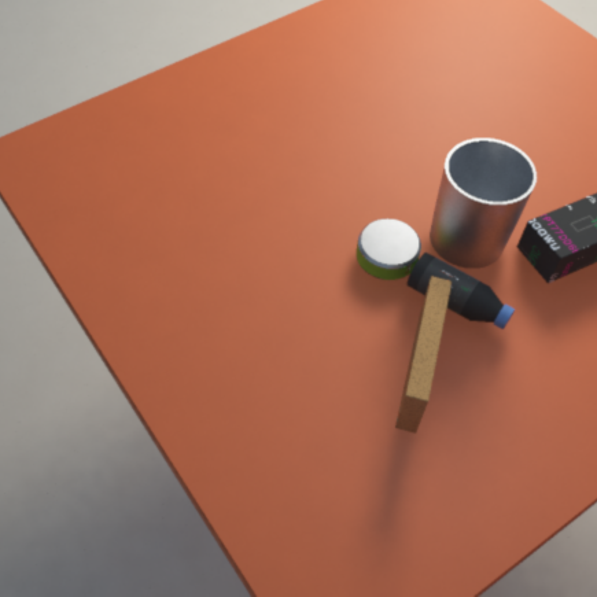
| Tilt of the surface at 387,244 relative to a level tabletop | 0 degrees |
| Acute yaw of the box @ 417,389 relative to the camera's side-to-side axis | 75 degrees |
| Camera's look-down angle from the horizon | 56 degrees |
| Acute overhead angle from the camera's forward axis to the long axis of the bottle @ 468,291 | 59 degrees |
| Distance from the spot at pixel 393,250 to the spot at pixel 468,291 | 12 cm |
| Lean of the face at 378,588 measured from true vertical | 90 degrees |
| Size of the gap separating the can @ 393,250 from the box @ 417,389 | 6 cm |
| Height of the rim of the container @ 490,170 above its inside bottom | 14 cm |
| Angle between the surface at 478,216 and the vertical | 1 degree |
